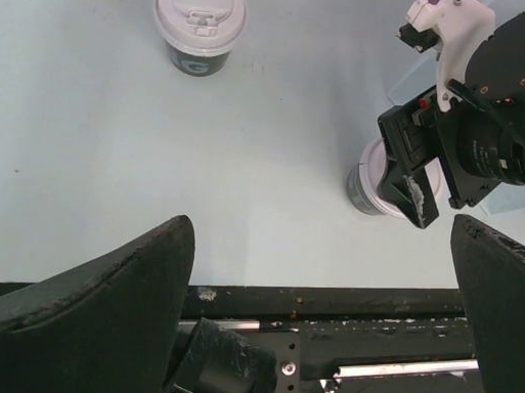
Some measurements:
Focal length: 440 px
### sideways offset the white lid seen at x=199, y=0 vs gripper
Left by 11.7 centimeters.

### Work out how far the white lid seen at x=199, y=0 is from the camera's viewpoint.
41.0 centimeters.

